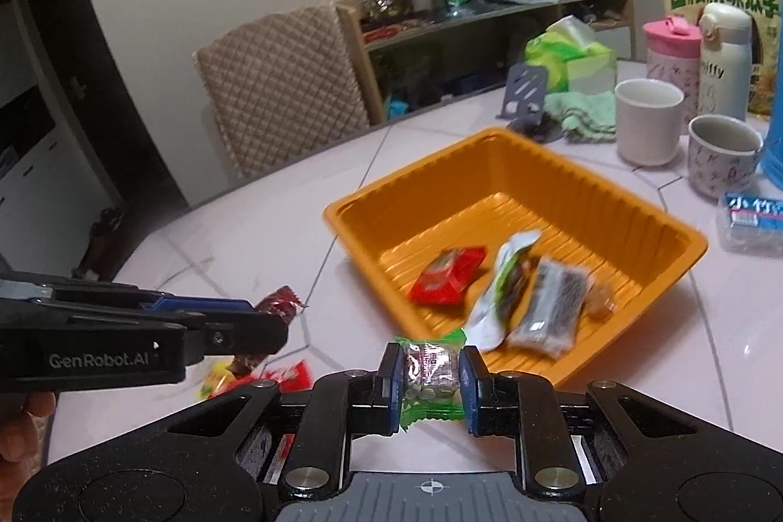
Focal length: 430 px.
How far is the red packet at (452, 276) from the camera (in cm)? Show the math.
Actual size ≈ 4.0 cm
Edges: (428, 265), (470, 285)
Apparent size = sqrt((470 - 428)^2 + (285 - 265)^2) = 47 px
Distance = focal length * actual size / apparent size = 430 * 4.0 / 47 = 36.6 cm
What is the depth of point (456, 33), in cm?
138.3
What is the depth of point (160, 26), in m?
1.029
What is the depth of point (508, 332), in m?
0.327
